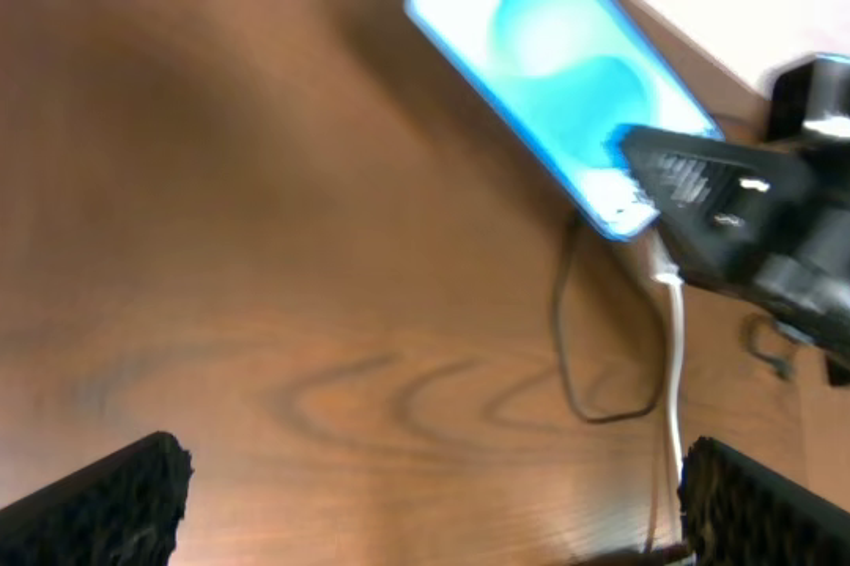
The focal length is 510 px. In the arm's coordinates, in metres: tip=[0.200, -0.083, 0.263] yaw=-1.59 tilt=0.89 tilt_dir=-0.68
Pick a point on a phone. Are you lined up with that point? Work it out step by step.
Phone: pixel (556, 57)
Where the gripper would land if lowered vertically: (164, 410)
Error right in the picture ≈ 0.110 m
Error up in the picture ≈ 0.166 m
Picture right, in the arm's axes = (cos(yaw), sin(yaw)) = (cos(-1.59), sin(-1.59)) = (-0.019, -1.000)
Picture up, in the arm's axes = (-sin(yaw), cos(yaw)) = (1.000, -0.019)
Move = error right · picture right + error up · picture up = 0.110 · (-0.019, -1.000) + 0.166 · (1.000, -0.019) = (0.164, -0.113) m
Target = tip + move = (0.200, -0.083) + (0.164, -0.113) = (0.364, -0.196) m
Length of the move = √(0.164² + (-0.113)²) = 0.199 m
Lined up (within 0.02 m)? 0.199 ≥ 0.02, so no
